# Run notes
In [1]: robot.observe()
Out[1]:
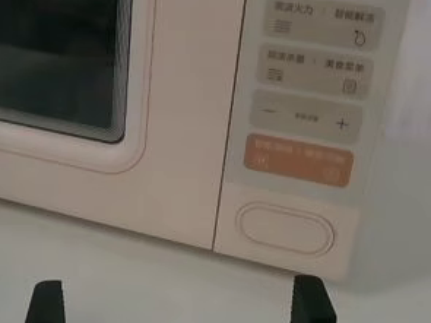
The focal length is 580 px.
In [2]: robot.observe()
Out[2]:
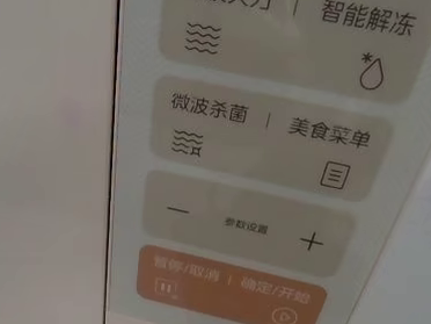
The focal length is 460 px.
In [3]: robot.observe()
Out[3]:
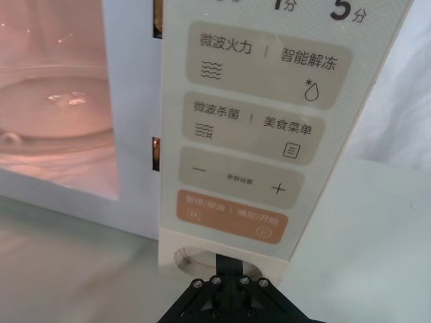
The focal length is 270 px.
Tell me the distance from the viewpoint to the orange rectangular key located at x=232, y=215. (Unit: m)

0.14 metres

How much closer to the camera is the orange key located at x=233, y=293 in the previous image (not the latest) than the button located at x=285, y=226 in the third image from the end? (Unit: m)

0.19 metres

